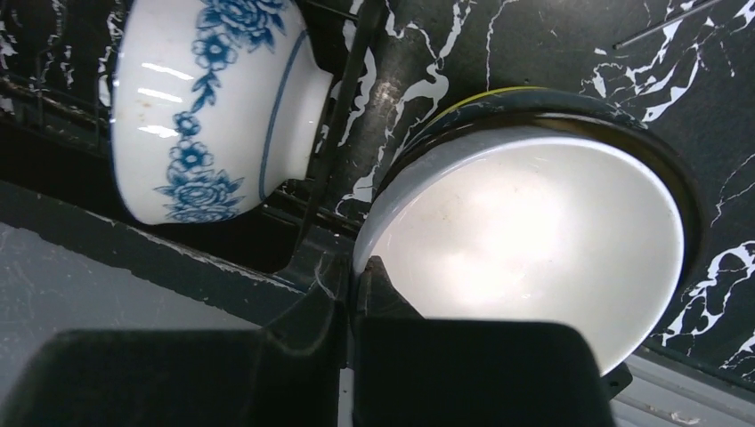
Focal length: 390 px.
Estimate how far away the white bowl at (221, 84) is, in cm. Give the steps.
Actual size ≈ 6.9 cm
Opposite edges: (113, 112), (321, 112)
Apparent size = 321 - 113 = 208 px
Distance from the camera = focal length × actual size / apparent size = 390 × 6.9 / 208 = 12.9 cm
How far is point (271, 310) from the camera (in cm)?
31.8
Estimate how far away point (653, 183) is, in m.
0.120
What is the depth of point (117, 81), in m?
0.107
